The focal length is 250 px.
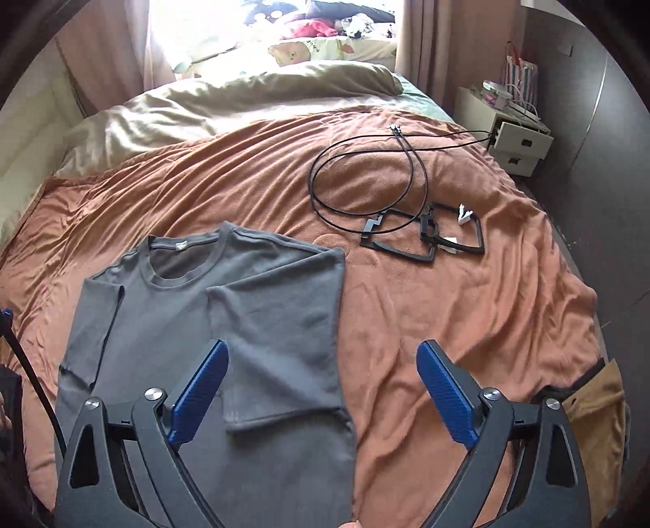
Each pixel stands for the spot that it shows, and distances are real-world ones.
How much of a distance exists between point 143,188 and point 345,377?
1.809ft

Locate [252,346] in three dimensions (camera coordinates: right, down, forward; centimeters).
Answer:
(-9.9, 10.2, 34.8)

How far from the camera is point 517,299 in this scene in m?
0.321

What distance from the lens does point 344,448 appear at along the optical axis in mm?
252

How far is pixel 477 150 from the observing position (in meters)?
0.539

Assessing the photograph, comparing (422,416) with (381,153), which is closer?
(422,416)

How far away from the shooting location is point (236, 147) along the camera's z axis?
1.572 feet

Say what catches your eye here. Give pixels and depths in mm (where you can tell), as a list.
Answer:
- tan bag (597, 430)
- bedspread (447, 305): 344 mm
- white nightstand (507, 134): 800 mm

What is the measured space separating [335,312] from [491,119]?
1127 mm

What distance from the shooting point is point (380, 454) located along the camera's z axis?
0.245 m

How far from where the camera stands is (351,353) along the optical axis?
1.074ft

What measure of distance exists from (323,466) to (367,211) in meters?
0.408

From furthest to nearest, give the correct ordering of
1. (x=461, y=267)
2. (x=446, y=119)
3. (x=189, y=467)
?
(x=446, y=119) > (x=461, y=267) > (x=189, y=467)

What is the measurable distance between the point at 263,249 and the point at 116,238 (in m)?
0.333

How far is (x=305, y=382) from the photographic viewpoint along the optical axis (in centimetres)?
31.0

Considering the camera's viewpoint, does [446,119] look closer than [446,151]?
No

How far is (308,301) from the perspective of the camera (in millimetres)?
378

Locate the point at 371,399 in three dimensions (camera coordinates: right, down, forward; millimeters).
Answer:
(61, 152, 287)
